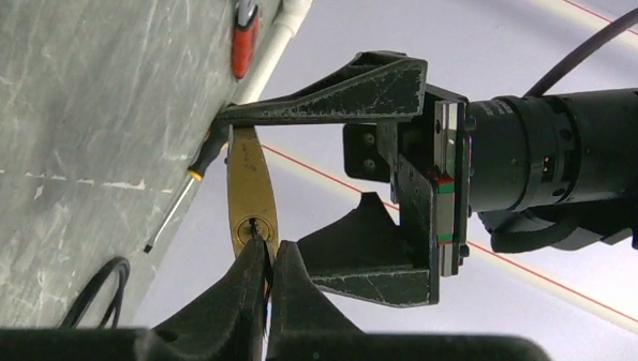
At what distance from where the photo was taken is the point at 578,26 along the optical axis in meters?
0.729

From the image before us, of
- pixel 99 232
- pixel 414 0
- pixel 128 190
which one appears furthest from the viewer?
pixel 414 0

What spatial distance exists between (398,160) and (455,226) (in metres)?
0.048

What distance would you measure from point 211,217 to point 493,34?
51.4cm

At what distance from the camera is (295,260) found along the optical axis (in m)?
0.118

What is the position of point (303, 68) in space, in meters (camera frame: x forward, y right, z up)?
(0.698, -0.024, 0.167)

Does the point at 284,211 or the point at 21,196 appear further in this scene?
the point at 284,211

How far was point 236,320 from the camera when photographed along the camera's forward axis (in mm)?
80

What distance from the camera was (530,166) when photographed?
0.221 m

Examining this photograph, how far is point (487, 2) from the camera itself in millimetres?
742

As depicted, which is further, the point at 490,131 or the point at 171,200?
the point at 171,200

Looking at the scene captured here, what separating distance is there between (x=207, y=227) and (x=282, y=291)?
59.4cm

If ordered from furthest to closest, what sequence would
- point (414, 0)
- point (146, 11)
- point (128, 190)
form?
1. point (414, 0)
2. point (128, 190)
3. point (146, 11)

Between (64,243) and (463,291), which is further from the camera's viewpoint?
(463,291)

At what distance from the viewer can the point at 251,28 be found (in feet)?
1.415

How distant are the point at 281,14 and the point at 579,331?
24.67 inches

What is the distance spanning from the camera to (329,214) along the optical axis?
27.19 inches

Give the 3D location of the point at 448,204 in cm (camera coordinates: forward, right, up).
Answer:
(20.1, 5.5, -1.0)

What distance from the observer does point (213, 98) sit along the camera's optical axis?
19.05 inches

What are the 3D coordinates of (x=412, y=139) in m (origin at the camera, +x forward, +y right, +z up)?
(0.231, 0.045, 0.020)

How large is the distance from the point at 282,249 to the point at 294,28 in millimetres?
532

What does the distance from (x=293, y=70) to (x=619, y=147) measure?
524mm

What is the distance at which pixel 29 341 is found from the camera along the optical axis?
0.102ft
